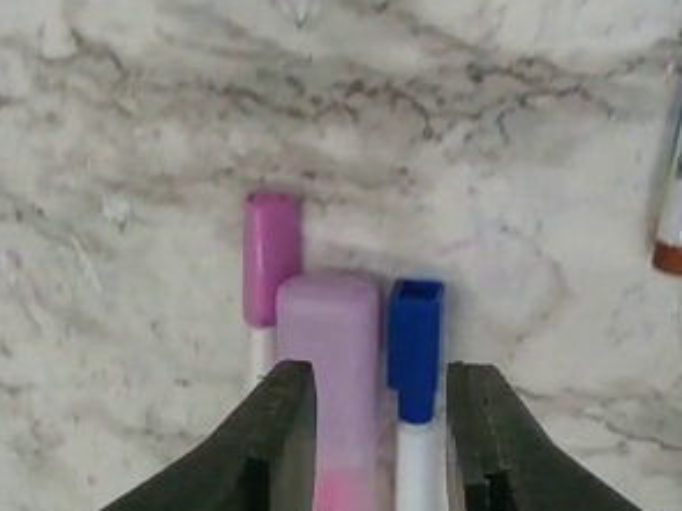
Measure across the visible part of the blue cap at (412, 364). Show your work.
Real span ≈ 3.4 cm
Edges: (409, 422), (417, 281)
Span in pixels = √((417 − 409)² + (422 − 281)²) = 141 px
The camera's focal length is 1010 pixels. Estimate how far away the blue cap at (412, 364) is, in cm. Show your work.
Depth = focal length × real span / span in pixels = 1010 × 3.4 / 141 = 24.4 cm
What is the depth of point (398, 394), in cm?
23.7
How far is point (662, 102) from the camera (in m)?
0.215
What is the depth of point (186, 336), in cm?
25.1
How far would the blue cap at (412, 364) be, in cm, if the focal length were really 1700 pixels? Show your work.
Depth = focal length × real span / span in pixels = 1700 × 3.4 / 141 = 41.0 cm
